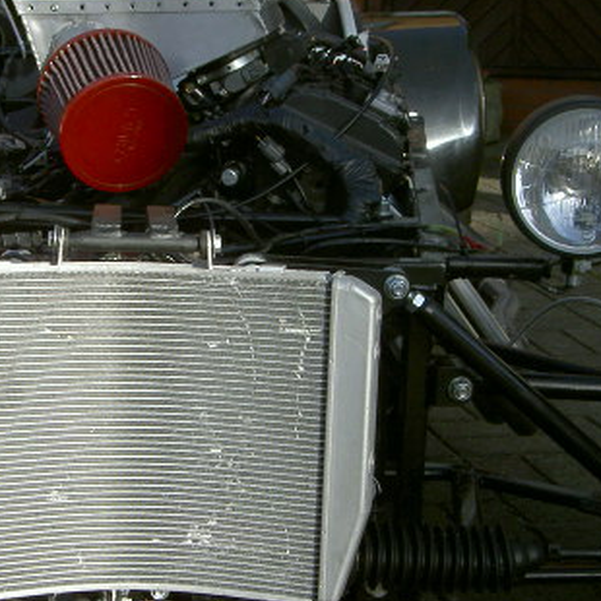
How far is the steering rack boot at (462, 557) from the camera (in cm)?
124.5
